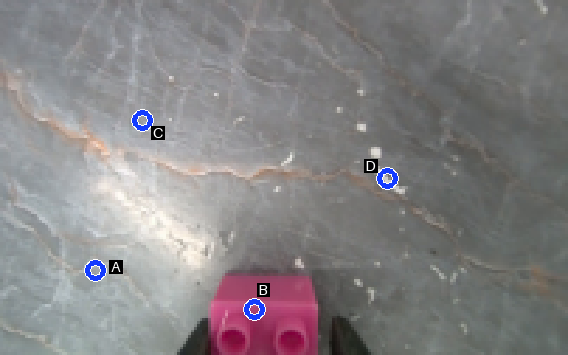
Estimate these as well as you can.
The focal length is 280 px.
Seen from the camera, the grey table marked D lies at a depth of 10 centimeters.
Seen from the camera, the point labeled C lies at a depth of 10 centimeters.
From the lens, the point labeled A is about 10 centimeters away.
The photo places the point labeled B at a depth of 8 centimeters.
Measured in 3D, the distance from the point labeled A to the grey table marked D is 11 centimeters.
